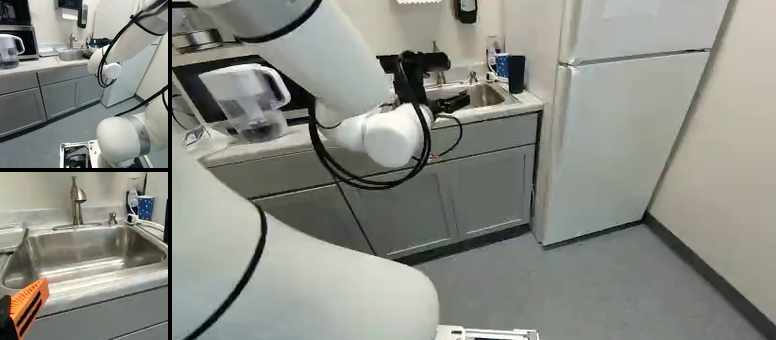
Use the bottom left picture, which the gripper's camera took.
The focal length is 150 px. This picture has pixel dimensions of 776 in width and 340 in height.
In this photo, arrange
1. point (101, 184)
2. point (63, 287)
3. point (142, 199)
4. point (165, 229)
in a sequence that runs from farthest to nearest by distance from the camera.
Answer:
1. point (101, 184)
2. point (142, 199)
3. point (165, 229)
4. point (63, 287)

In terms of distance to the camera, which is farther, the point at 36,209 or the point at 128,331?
the point at 36,209

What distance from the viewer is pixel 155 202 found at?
0.77 meters

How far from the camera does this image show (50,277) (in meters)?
0.80

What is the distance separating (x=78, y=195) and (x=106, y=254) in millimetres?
384

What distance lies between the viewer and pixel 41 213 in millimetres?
862

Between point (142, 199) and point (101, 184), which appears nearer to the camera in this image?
point (142, 199)

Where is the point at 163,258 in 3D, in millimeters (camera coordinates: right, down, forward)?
(293, 10, 539)

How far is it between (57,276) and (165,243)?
20.63 inches

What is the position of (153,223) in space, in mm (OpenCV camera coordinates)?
(357, -167, 746)

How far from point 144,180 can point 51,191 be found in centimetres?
54.3

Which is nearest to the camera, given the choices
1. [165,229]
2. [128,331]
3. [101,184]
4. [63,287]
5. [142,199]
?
[63,287]

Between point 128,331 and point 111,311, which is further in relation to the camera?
point 128,331

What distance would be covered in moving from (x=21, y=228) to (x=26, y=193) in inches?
7.05

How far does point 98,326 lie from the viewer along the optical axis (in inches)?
17.53

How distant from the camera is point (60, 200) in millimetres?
870

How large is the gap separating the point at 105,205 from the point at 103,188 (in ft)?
0.32

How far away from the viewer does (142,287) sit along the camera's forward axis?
1.379 feet

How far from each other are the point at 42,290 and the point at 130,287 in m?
0.29

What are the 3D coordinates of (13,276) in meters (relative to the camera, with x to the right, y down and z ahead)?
(-0.217, 0.064, 0.534)

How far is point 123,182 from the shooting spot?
874 millimetres

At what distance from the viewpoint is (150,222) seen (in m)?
0.76

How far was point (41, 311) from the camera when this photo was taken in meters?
0.39
